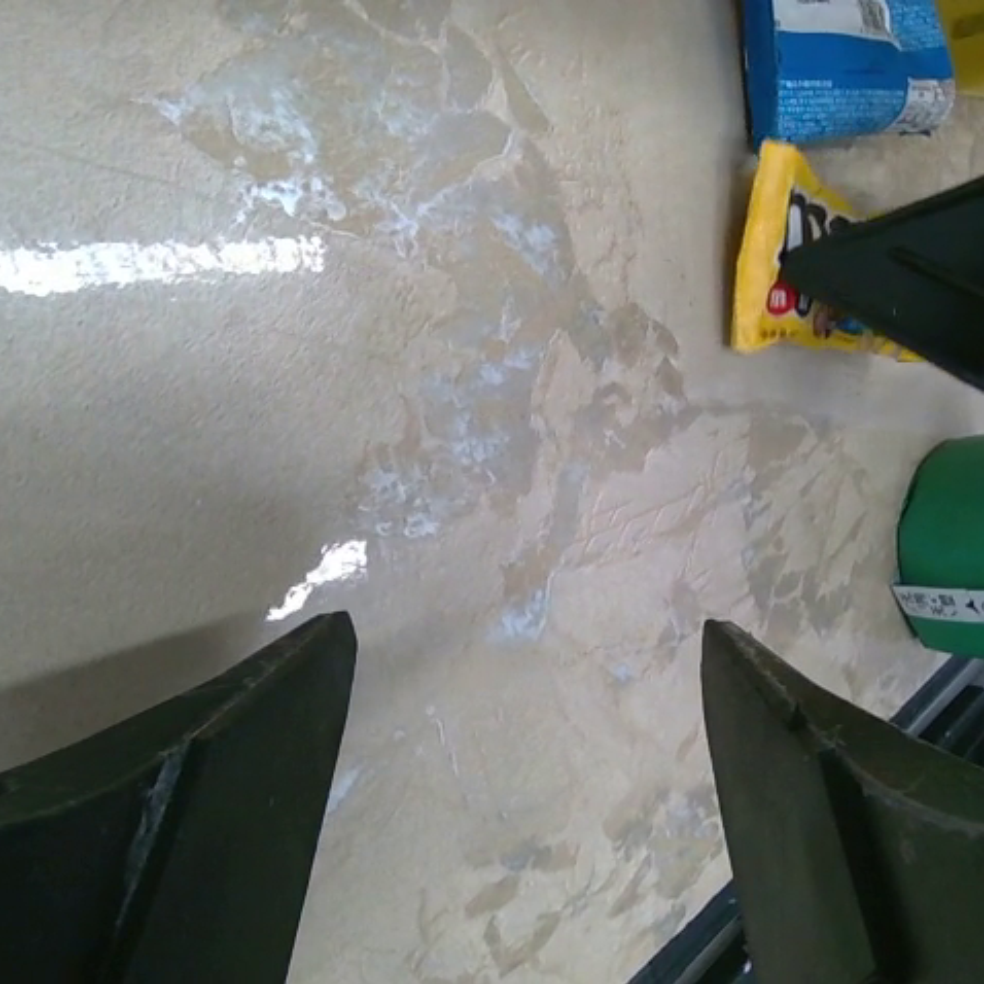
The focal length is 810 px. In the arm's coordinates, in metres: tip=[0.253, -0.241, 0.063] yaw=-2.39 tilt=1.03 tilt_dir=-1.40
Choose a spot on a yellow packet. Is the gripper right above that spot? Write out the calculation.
Yellow packet: at (795, 211)
Where the gripper would land: (374, 597)
Gap right in the picture: about 0.149 m
Gap up in the picture: about 0.118 m
Picture right, in the arm's axes = (cos(yaw), sin(yaw)) = (cos(-2.39), sin(-2.39)) = (-0.731, -0.683)
Picture up, in the arm's axes = (-sin(yaw), cos(yaw)) = (0.683, -0.731)
Move = gap right * picture right + gap up * picture up = 0.149 * (-0.731, -0.683) + 0.118 * (0.683, -0.731) = (-0.028, -0.188) m
Goal = tip + move = (0.253, -0.241) + (-0.028, -0.188) = (0.225, -0.429) m
Distance to move = sqrt((-0.028)^2 + (-0.188)^2) = 0.190 m
Lined up (within 0.02 m)? 0.190 >= 0.02, so no
